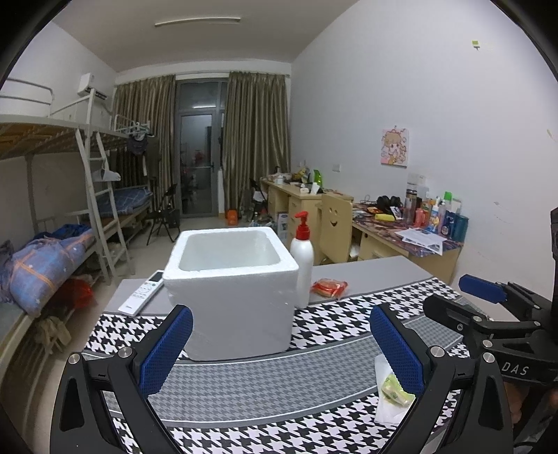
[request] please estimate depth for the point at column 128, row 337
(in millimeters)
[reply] About 303 mm.
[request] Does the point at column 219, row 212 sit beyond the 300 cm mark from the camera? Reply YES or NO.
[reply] YES.
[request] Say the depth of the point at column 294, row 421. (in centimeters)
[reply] Roughly 20.5 cm.
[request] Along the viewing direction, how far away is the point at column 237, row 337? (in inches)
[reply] Approximately 11.2 in.
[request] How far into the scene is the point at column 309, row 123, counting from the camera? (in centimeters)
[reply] 278.8 cm or so.
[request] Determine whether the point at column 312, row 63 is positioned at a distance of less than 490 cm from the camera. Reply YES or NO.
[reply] YES.
